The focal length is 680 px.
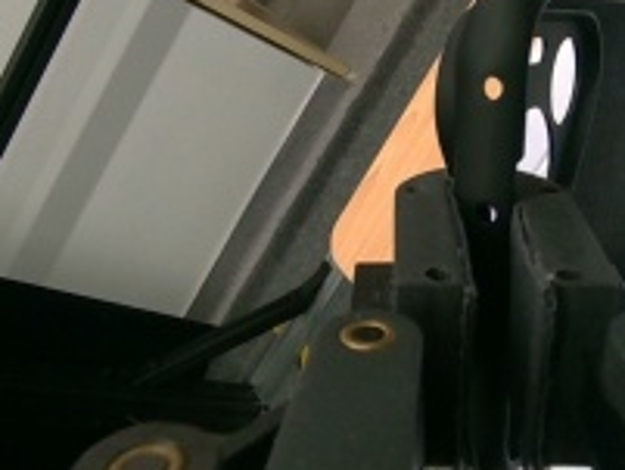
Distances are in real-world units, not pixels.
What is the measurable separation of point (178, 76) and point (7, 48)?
0.304 metres

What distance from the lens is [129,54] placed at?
133.0 cm

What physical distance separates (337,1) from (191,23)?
0.513 metres

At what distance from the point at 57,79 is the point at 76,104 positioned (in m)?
0.058

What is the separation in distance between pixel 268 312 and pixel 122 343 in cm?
28.3

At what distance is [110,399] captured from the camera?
132.0cm

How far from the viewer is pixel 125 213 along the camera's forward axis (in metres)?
1.519

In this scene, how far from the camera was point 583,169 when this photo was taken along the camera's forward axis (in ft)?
0.483

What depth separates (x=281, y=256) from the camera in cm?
164.1

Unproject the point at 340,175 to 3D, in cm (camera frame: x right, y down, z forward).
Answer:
(6.7, -13.5, 153.6)

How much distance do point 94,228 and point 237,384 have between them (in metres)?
0.461

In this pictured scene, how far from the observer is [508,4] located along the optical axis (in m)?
0.089

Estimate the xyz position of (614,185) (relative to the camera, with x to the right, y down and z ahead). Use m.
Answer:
(0.072, -0.012, 0.153)

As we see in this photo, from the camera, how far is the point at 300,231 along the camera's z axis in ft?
5.288

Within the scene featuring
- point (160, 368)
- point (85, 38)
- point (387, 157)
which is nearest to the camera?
point (387, 157)

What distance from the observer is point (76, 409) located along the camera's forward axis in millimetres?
1299

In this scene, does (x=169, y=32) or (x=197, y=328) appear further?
(x=197, y=328)

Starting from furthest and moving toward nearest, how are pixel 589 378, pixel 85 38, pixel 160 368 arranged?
pixel 160 368 → pixel 85 38 → pixel 589 378

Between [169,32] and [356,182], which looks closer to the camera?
[169,32]

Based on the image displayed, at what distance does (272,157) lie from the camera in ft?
5.264

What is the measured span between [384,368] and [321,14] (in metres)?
1.785

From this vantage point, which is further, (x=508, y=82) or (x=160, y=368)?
(x=160, y=368)

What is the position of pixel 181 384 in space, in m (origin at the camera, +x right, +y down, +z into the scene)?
(-0.261, 0.305, 1.465)
